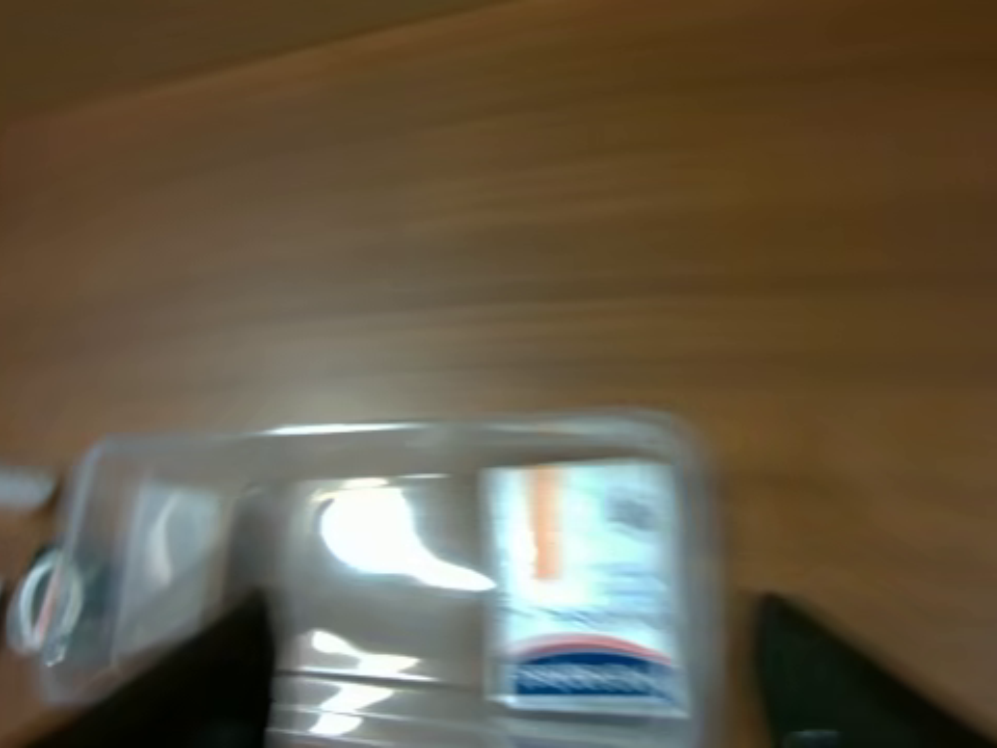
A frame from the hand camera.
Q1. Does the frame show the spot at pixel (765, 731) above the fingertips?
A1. No.

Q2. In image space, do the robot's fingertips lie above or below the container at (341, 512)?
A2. In the image, the robot's fingertips are below the container at (341, 512).

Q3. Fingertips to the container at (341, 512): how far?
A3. Looks like 13.2in.

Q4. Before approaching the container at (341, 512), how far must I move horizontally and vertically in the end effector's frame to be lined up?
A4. The gripper should go 4.6in to the left and 6.9in down.

